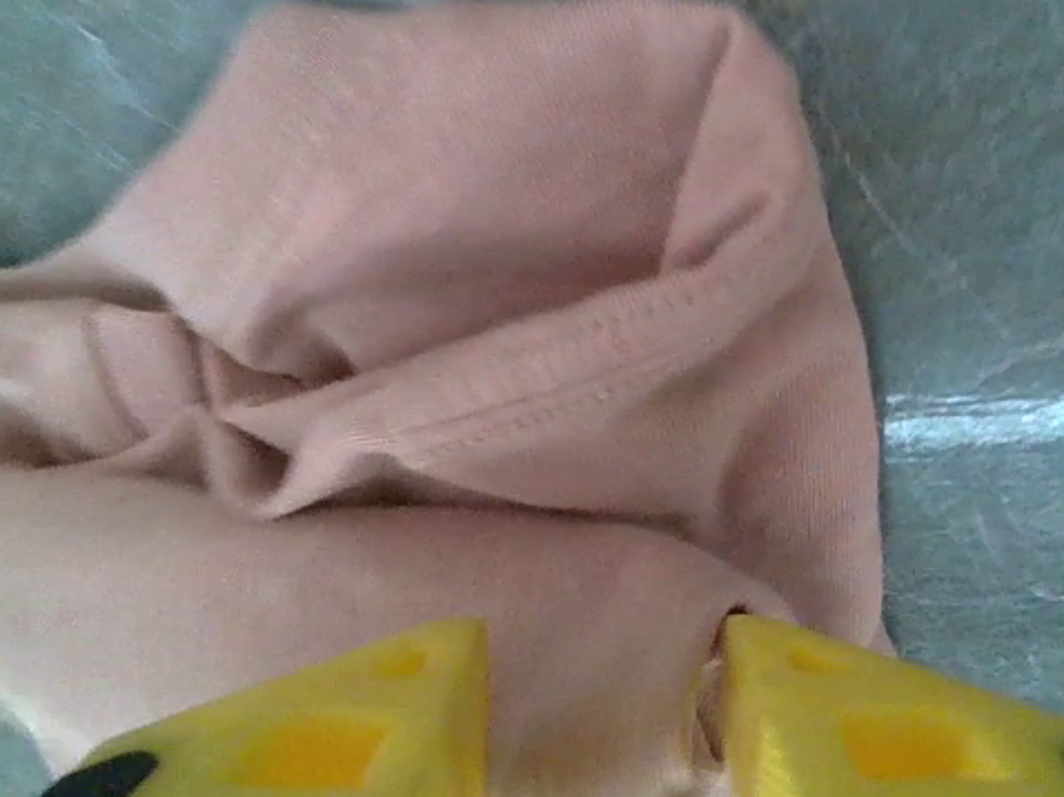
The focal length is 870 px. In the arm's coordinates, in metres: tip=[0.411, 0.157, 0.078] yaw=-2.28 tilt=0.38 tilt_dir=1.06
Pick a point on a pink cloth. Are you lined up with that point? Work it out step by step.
Pink cloth: at (473, 292)
Where the gripper would land: (607, 656)
Error right in the picture ≈ -0.035 m
Error up in the picture ≈ 0.020 m
Picture right, in the arm's axes = (cos(yaw), sin(yaw)) = (cos(-2.28), sin(-2.28)) = (-0.651, -0.759)
Picture up, in the arm's axes = (-sin(yaw), cos(yaw)) = (0.759, -0.651)
Move = error right × picture right + error up × picture up = -0.035 × (-0.651, -0.759) + 0.020 × (0.759, -0.651) = (0.038, 0.014) m
New position = tip + move = (0.411, 0.157) + (0.038, 0.014) = (0.449, 0.171) m
Length of the move = √(0.038² + 0.014²) = 0.040 m
Lined up (within 0.02 m)? 0.040 ≥ 0.02, so no
